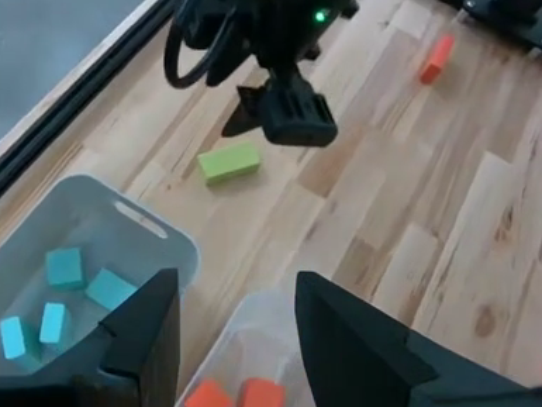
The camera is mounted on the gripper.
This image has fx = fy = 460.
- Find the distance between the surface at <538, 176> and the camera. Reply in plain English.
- It's roughly 58.3 cm from the lens.
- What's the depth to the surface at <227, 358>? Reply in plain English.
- That's 41.0 cm.
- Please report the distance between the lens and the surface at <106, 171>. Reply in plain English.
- It's 45.9 cm away.
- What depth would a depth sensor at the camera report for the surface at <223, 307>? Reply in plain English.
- About 42.9 cm from the camera.
